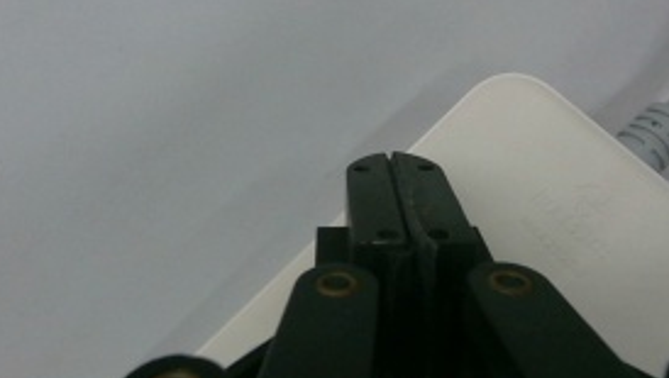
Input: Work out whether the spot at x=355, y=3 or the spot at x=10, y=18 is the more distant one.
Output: The spot at x=10, y=18, by depth.
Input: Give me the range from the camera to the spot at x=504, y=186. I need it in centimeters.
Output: About 11.6 cm.
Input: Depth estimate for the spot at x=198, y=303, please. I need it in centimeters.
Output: Estimated at 15.4 cm.
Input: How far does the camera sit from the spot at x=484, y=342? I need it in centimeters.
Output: About 6.6 cm from the camera.
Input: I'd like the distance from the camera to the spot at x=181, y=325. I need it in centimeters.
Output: The spot at x=181, y=325 sits about 15.3 cm away.
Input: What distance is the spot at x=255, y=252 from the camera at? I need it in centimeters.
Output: Depth: 15.4 cm.
